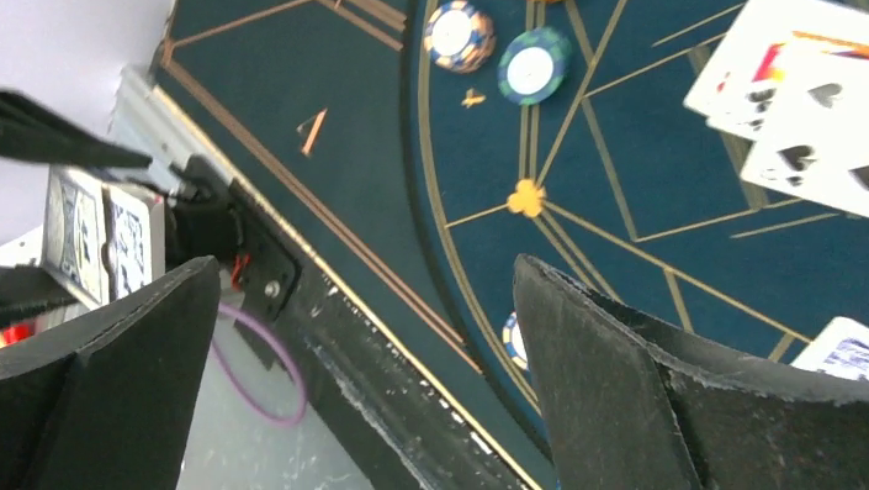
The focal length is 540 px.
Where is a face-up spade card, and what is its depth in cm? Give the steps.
Position in the image: (814, 159)
Endpoints: (809, 199), (850, 58)
Size in pixels = √((850 - 809)² + (199 - 58)²) = 147 px
Physical size ≈ 6.5 cm
Depth = focal length · physical size / size in pixels = 540 · 6.5 / 147 = 23.9 cm
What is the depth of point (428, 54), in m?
0.38
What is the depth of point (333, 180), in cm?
45.5
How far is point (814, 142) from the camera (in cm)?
24.6
